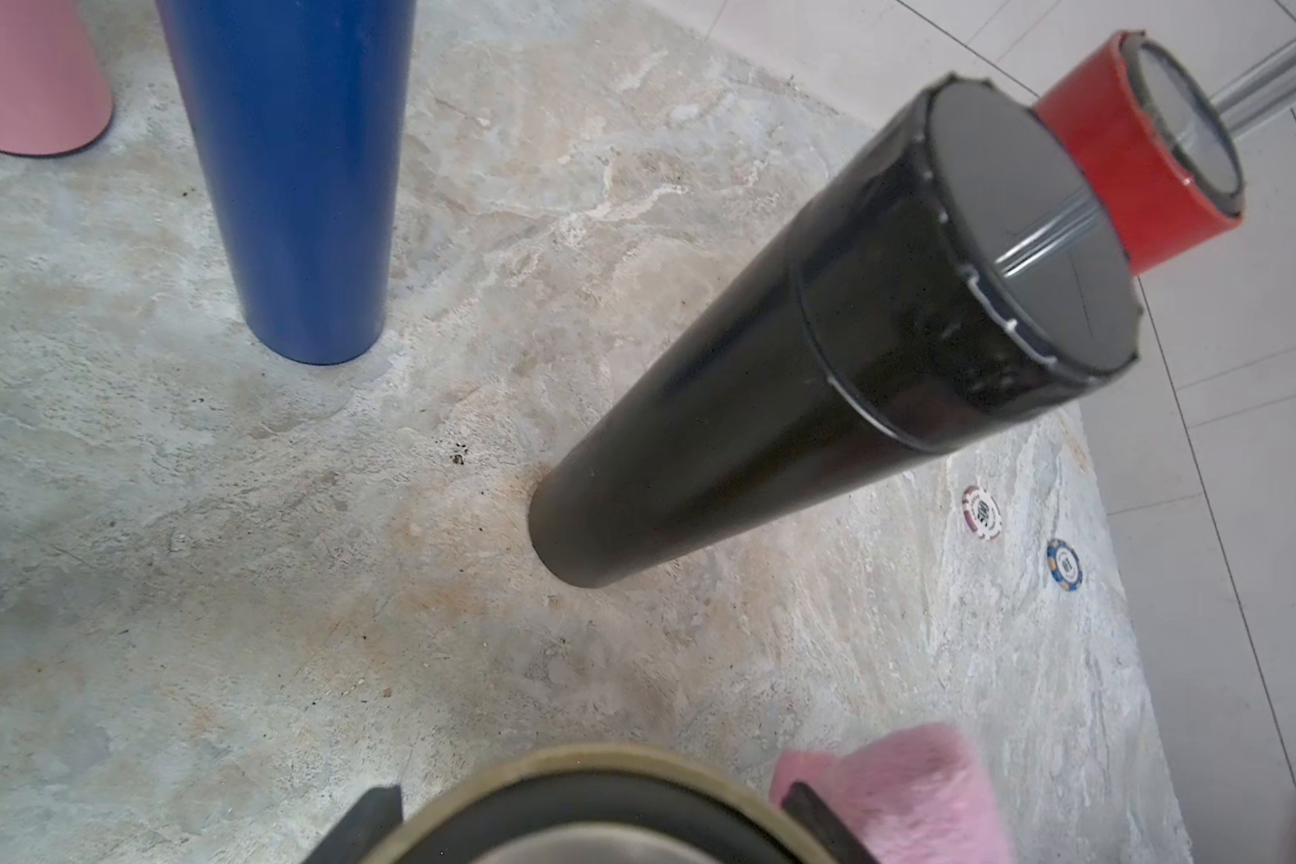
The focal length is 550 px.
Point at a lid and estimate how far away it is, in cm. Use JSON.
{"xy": [1008, 174], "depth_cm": 10.1}
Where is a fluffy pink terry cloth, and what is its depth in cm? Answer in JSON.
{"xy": [953, 849], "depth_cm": 13.5}
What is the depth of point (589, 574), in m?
0.262
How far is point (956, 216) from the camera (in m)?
0.090
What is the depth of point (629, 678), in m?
0.281
